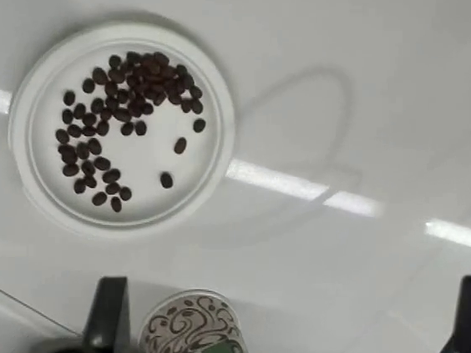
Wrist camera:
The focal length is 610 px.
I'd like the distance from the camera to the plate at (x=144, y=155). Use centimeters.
42.7 centimeters from the camera.
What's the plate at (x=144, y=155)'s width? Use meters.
0.147 meters
